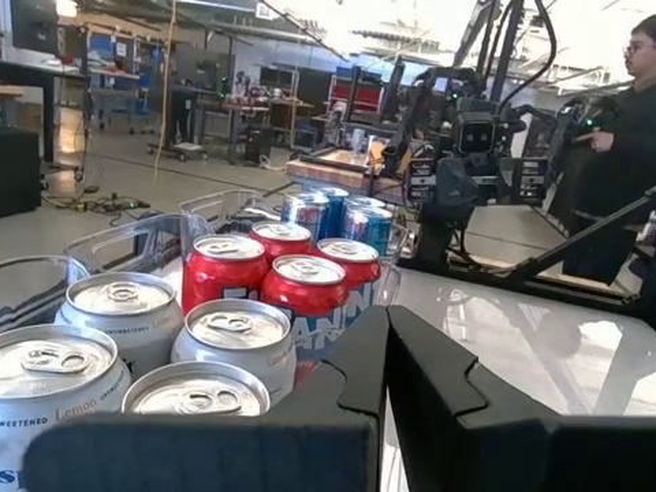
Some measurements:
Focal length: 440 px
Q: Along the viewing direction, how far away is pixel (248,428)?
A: 0.04 m.
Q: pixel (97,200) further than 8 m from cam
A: No.
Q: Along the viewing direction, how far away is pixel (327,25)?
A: 3.98 m.
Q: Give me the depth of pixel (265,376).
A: 0.22 m.
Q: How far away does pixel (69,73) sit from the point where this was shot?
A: 3.96 m.
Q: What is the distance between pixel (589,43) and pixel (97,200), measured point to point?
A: 3.95 m.
